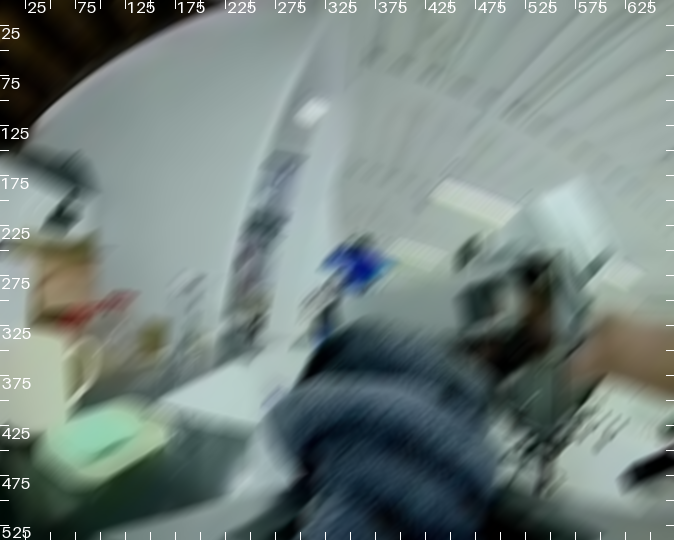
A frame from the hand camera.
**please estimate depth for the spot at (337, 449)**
0.06 m.

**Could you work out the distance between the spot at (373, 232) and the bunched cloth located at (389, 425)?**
5.27 m.

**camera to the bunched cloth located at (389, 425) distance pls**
0.06 m.

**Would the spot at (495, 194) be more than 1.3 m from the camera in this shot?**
Yes.

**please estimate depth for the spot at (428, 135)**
2.67 m.

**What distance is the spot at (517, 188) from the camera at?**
2.85 m.

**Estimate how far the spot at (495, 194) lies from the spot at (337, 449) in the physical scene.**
3.80 m.

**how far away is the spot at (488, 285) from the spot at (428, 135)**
3.00 m.

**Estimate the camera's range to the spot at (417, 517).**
0.05 m.

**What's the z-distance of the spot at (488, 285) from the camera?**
0.13 m.

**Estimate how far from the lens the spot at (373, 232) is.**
5.23 m.

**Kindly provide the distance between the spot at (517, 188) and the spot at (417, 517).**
3.65 m.

